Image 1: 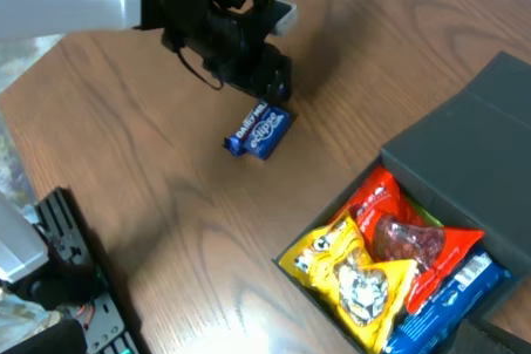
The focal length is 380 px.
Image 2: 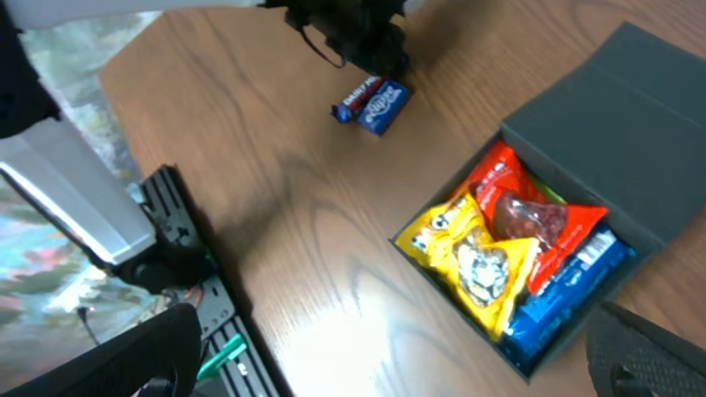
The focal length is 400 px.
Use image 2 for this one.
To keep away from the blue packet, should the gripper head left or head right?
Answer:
left
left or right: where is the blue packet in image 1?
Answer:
right
